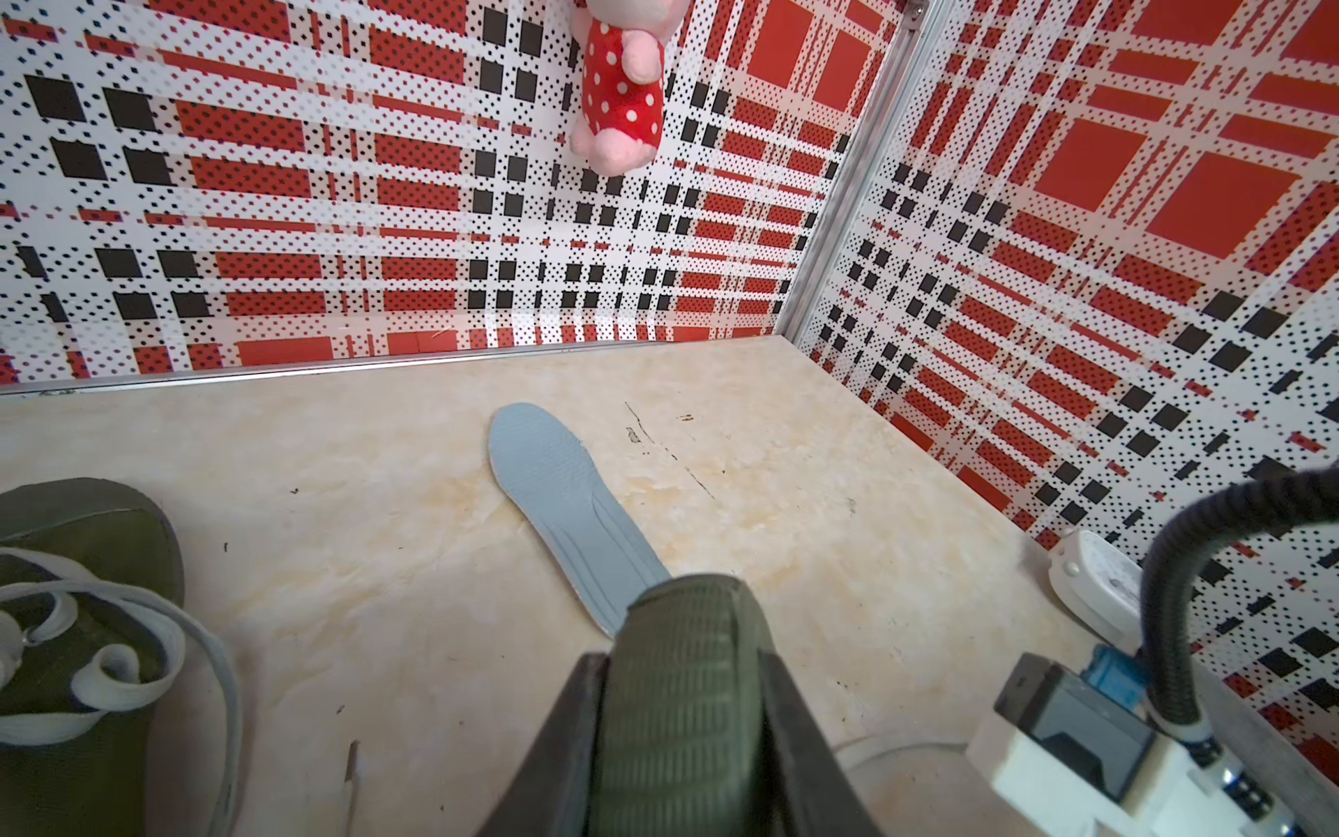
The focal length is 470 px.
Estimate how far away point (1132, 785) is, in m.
0.139
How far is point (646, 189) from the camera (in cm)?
54.8
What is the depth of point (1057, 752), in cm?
14.6
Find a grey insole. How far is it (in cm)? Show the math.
Position in the image: (546, 472)
Endpoints: (539, 534), (606, 487)
Span in the image = sqrt((606 - 539)**2 + (534 - 487)**2) = 82 px
Physical span ~ 6.5 cm
Distance from the camera = focal length * physical span / span in the image = 470 * 6.5 / 82 = 37.3 cm
